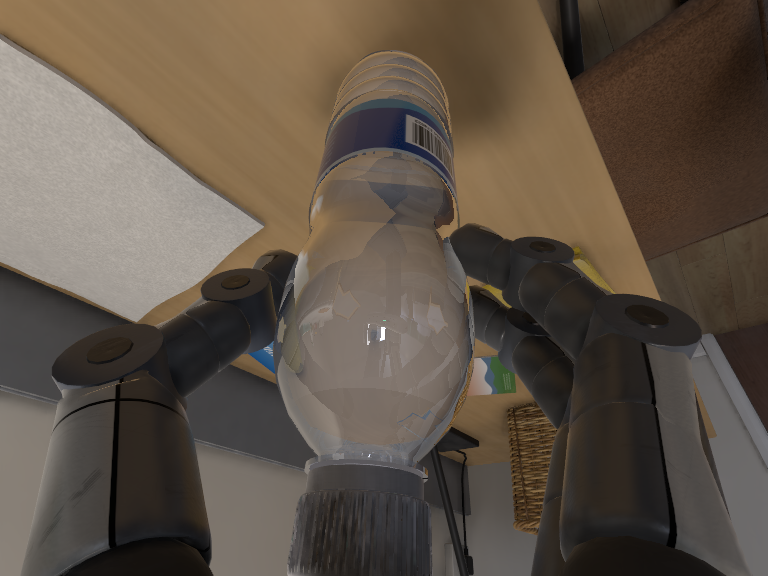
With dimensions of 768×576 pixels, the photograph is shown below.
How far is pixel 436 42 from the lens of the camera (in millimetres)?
239

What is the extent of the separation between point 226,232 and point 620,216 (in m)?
0.377

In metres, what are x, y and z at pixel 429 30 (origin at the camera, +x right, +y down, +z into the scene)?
(0.028, -0.161, 0.234)

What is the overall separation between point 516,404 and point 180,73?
0.705 meters

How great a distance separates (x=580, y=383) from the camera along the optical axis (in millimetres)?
65

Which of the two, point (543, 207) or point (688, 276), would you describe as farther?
point (688, 276)

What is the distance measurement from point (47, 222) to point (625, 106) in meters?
0.739

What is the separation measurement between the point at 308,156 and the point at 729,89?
23.62 inches

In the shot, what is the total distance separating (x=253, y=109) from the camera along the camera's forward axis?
0.280m

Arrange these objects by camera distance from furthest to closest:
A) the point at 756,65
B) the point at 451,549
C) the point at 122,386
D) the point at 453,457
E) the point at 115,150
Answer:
the point at 453,457 → the point at 451,549 → the point at 756,65 → the point at 115,150 → the point at 122,386

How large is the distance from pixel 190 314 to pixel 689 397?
10.0cm

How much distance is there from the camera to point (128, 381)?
7.0 cm

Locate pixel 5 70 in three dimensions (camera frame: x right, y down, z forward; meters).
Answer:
(-0.266, -0.153, 0.263)

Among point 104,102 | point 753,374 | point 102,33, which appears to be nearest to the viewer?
point 102,33

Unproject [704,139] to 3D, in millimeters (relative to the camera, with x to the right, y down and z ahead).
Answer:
(487, -226, 570)

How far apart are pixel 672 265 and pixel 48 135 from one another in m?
1.822

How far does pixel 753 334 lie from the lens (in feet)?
5.684

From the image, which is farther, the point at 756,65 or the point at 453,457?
the point at 453,457

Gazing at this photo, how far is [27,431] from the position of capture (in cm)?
44.1

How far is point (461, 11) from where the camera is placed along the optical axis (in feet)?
0.738

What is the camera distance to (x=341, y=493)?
7.7cm

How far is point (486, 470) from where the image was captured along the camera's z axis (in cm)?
125.7

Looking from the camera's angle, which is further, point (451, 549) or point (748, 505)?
point (748, 505)
